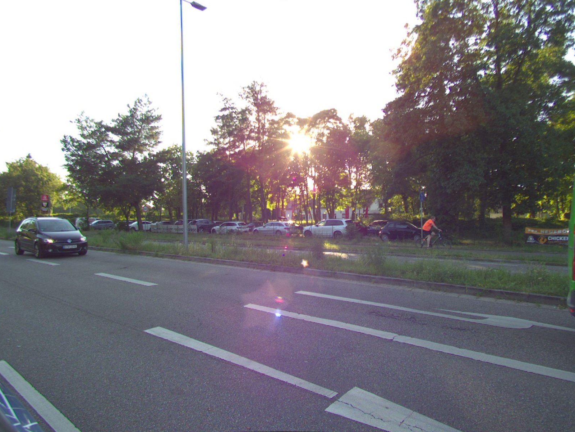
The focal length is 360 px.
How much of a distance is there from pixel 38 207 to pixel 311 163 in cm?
5198

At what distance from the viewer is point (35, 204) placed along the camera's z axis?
214 ft

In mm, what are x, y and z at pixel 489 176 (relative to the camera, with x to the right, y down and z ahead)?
(12368, -2347, 22036)

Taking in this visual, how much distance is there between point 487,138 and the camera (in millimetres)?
19872

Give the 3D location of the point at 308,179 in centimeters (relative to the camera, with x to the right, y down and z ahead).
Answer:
(263, -442, 4479)

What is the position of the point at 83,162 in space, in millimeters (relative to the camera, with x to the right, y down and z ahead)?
(-20578, -5213, 36041)

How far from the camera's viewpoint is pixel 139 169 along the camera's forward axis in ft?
128

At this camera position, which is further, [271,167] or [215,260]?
[271,167]

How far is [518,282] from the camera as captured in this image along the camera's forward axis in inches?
274

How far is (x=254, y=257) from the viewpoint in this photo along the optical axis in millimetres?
11731

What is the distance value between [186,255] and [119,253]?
4.54 m

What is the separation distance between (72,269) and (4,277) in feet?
5.35

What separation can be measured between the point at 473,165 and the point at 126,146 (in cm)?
3334

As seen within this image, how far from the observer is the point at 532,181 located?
1954 cm

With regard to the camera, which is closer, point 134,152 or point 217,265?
point 217,265

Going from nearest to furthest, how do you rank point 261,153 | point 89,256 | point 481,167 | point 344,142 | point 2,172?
1. point 89,256
2. point 481,167
3. point 344,142
4. point 261,153
5. point 2,172

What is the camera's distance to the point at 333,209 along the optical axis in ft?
157

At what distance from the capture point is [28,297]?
700 cm

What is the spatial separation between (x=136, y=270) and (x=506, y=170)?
19994mm

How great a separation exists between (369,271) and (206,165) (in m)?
53.4

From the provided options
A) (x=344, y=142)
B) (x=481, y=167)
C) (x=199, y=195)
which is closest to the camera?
(x=481, y=167)

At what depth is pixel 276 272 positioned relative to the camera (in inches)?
384

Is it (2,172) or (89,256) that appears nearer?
(89,256)
